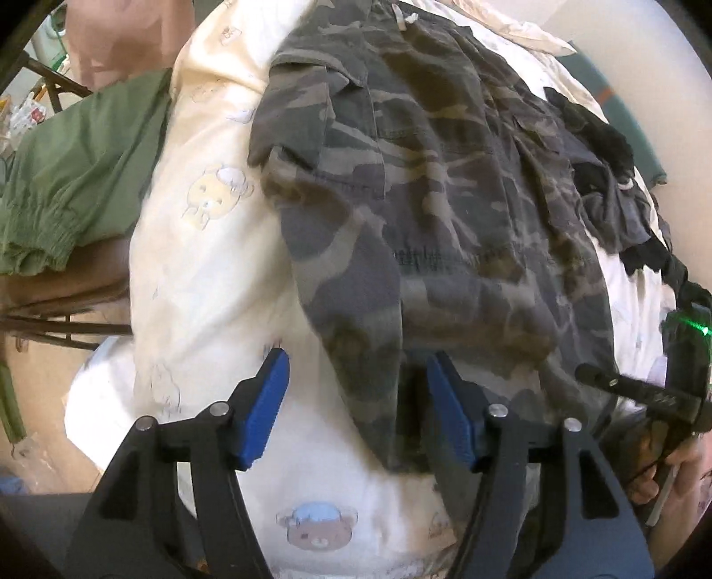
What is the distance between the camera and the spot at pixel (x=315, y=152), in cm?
about 19 cm

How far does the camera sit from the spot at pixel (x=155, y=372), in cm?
about 16 cm

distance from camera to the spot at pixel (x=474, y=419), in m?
about 0.07 m

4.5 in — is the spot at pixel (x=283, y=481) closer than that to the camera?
nope

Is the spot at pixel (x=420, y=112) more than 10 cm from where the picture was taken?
yep

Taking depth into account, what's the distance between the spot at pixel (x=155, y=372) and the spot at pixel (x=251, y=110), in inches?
about 9 in

